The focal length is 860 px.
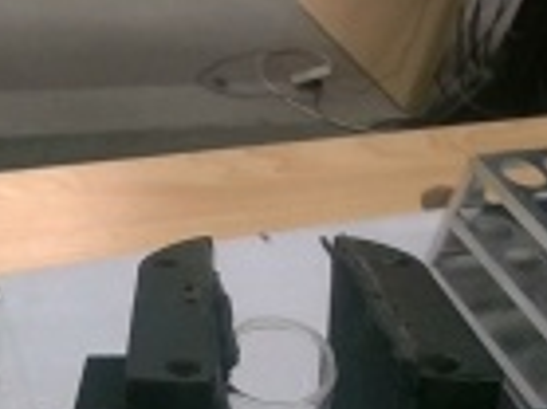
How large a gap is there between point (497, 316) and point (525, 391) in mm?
35

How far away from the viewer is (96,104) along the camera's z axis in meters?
1.80

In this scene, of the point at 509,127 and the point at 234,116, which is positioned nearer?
the point at 509,127

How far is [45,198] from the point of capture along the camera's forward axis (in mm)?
447

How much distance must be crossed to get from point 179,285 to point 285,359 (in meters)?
0.03

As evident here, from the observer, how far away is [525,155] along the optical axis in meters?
0.40

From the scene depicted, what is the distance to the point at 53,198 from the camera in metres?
0.45

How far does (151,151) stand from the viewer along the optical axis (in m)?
1.70

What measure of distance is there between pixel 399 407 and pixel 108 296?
300 millimetres

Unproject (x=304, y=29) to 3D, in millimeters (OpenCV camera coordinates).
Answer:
(74, -454, 2333)

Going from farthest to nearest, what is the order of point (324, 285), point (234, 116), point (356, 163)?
point (234, 116), point (356, 163), point (324, 285)

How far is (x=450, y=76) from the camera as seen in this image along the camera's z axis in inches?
78.19

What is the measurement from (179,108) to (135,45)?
0.968 feet

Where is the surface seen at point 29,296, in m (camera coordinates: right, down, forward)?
(-0.105, 0.040, 0.357)

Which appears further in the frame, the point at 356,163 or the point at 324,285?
the point at 356,163

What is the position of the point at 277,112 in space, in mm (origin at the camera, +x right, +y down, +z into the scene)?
(2, -200, 1937)

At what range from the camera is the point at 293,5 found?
2.44 m

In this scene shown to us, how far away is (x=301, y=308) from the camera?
39.0 centimetres

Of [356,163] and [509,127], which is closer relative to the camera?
[356,163]

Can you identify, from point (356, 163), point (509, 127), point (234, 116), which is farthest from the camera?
point (234, 116)

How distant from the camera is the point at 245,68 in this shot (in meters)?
2.08

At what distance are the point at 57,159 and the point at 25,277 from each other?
4.185 ft

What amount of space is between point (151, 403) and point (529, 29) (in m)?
1.54
